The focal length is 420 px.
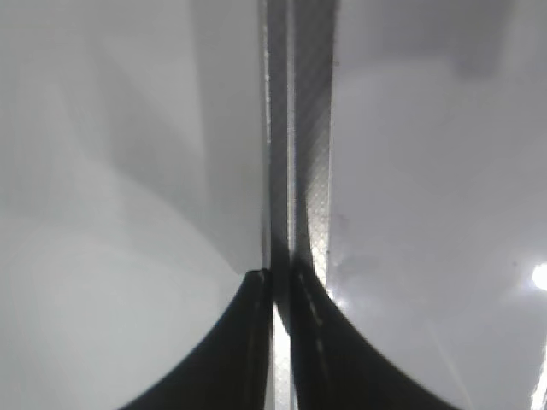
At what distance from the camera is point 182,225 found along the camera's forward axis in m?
0.123

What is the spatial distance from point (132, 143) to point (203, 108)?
21 millimetres

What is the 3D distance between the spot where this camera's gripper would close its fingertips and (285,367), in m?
0.032

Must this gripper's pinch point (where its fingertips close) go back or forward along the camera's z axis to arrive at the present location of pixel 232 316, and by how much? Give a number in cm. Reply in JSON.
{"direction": "back", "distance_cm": 2.9}

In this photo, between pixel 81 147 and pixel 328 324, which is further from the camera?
pixel 81 147

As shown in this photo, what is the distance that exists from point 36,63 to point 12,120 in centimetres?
1.6

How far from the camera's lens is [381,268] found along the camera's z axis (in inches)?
5.41

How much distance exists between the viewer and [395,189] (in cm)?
12.7

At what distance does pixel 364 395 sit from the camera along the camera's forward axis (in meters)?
0.064

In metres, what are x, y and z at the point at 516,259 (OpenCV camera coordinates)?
(0.081, 0.023, 0.142)

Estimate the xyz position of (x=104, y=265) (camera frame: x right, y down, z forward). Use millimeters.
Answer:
(-50, 22, 126)

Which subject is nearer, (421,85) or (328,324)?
(328,324)

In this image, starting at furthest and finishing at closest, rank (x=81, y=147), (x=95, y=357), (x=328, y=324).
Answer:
(x=95, y=357) → (x=81, y=147) → (x=328, y=324)

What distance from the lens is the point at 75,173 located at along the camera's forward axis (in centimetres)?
11.3

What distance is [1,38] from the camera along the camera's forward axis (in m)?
0.098

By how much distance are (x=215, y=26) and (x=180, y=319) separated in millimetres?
90

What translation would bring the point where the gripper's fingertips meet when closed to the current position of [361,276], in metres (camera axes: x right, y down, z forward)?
(0.026, -0.008, 0.017)

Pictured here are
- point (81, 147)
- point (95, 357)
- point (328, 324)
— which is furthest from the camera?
point (95, 357)

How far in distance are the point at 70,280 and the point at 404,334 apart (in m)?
0.112

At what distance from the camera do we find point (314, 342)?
81 mm

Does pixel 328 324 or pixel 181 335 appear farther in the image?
pixel 181 335

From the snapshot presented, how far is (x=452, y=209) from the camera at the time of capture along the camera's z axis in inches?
5.20

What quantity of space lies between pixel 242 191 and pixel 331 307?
1.69 inches

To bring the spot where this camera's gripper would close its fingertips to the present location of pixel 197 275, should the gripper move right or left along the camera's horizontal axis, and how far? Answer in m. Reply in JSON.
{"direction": "left", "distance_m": 0.026}

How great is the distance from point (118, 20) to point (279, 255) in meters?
0.076

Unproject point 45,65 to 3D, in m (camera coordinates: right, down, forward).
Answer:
(-0.055, -0.030, 0.102)

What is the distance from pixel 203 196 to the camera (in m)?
0.120
